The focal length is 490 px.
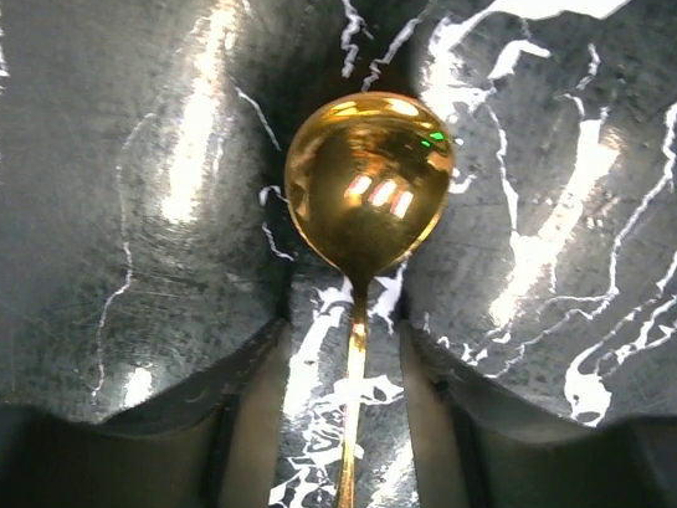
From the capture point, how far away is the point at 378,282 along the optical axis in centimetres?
14.3

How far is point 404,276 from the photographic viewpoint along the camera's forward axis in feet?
0.47

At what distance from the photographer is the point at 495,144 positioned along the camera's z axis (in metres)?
0.12

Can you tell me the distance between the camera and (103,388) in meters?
0.16

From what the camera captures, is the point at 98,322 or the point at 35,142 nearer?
the point at 35,142

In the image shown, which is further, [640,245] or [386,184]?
[640,245]

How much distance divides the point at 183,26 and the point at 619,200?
0.394 feet

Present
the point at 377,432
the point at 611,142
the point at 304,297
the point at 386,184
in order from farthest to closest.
the point at 377,432, the point at 304,297, the point at 611,142, the point at 386,184

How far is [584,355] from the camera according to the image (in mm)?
160

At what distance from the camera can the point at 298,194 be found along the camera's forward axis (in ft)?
0.36

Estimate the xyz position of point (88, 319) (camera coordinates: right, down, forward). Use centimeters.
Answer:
(-7.6, 2.0, 14.8)

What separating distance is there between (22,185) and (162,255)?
0.125ft

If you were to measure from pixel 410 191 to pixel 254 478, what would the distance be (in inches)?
2.53

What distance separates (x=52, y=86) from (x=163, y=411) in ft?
0.28

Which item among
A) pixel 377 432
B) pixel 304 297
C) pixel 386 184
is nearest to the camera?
pixel 386 184

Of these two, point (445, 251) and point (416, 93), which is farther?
point (445, 251)

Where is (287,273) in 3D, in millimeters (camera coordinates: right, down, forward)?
(-15, 6, 141)

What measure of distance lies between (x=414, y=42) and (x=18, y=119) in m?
0.10

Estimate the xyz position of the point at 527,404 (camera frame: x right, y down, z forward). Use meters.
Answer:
(0.033, 0.026, 0.083)

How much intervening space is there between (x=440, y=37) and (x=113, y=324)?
122 mm

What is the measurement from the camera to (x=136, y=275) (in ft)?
0.46

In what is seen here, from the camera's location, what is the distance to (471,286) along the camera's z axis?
0.14 metres

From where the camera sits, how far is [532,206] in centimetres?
13.2
